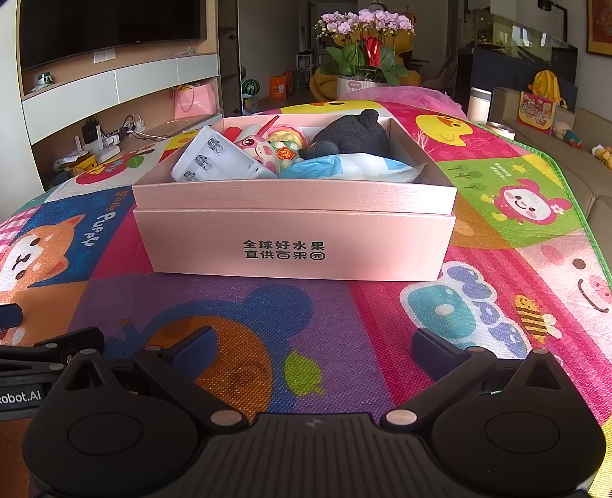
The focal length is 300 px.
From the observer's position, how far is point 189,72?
1694 mm

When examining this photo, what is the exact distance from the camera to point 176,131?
5.620ft

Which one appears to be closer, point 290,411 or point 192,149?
point 290,411

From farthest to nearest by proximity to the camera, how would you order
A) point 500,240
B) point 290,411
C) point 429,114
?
point 429,114 → point 500,240 → point 290,411

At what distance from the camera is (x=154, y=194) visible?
162mm

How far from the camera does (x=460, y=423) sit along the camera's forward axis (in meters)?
0.048

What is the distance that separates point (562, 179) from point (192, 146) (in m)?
0.522

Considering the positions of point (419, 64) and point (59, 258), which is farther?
point (419, 64)

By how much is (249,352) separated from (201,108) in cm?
230.7

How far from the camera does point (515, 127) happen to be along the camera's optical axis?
51.33 inches

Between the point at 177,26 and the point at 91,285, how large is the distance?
219.1 centimetres

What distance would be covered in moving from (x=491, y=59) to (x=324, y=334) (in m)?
2.314

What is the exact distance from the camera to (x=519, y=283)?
0.210 meters

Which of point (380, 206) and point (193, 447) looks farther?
point (380, 206)

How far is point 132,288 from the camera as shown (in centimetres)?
18.7

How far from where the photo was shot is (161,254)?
18.7 cm

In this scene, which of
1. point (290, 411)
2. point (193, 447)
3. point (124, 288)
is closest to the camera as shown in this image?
point (193, 447)

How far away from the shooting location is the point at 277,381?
0.442ft

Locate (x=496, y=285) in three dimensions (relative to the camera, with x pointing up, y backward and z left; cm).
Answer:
(-2.8, -20.2, -15.2)

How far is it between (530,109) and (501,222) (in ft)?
5.780

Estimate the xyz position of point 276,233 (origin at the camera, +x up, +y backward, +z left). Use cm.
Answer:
(0.9, -17.1, 1.7)

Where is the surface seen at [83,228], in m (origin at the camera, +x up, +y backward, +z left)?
(0.024, -0.258, 0.242)

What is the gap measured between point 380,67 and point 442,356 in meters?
1.235
